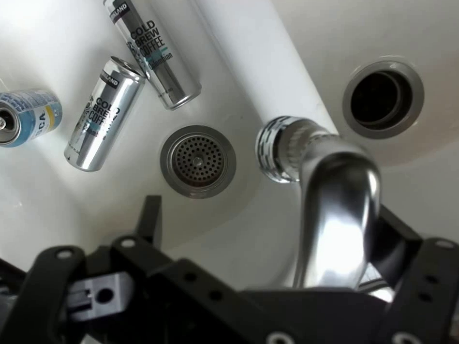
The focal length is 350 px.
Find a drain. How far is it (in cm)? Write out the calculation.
Pixel: (197, 154)
Edge pixels: (160, 161), (235, 161)
Size in the image = 235 − 160 = 75 px
Real size ≈ 11.4 cm
Depth = focal length × real size ÷ size in the image = 350 × 11.4 ÷ 75 = 53.2 cm
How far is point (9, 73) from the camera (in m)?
0.507
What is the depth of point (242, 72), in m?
0.302
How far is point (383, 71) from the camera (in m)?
0.526
